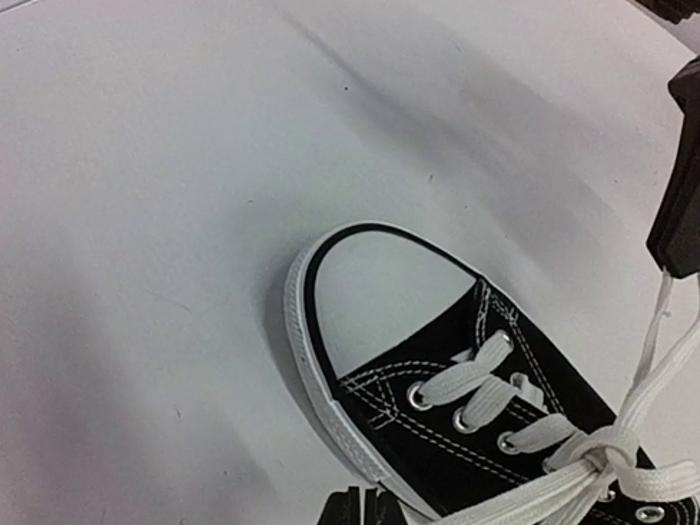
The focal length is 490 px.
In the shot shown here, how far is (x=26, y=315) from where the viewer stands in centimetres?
18.0

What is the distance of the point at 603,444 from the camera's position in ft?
0.349

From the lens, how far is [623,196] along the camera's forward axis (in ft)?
0.917

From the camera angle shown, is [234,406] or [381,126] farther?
[381,126]

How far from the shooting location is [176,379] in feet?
0.586

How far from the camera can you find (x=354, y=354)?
0.155 meters

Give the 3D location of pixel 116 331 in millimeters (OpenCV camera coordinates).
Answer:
(-96, 28, 185)

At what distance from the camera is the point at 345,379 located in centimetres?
15.3

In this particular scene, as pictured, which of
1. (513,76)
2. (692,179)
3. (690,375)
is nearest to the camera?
(692,179)

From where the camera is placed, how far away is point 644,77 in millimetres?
384

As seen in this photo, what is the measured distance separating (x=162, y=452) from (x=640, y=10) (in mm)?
687

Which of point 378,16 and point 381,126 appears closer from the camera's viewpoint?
point 381,126

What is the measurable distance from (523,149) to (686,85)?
13.3 cm

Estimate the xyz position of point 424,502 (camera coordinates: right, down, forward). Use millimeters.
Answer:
(24, 78, 145)

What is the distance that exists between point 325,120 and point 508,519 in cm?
22.6

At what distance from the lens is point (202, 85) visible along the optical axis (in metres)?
0.272

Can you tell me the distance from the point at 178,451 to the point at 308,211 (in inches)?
4.90

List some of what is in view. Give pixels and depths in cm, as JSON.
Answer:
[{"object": "knot", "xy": [606, 455], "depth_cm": 10.6}]
